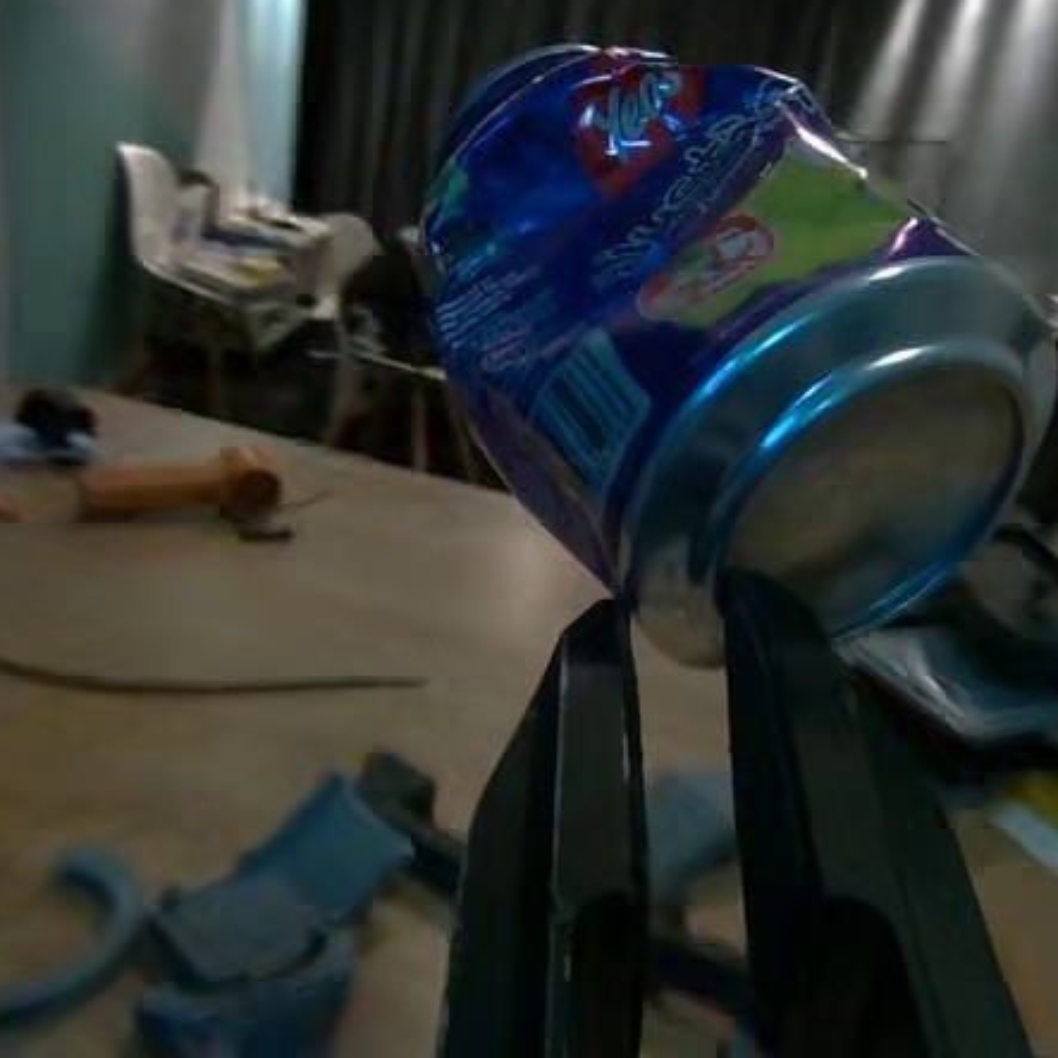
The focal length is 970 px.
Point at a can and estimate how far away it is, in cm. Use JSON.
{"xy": [722, 354], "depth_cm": 10.2}
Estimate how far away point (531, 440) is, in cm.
12.3
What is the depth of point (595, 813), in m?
0.073
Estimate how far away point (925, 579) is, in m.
0.134
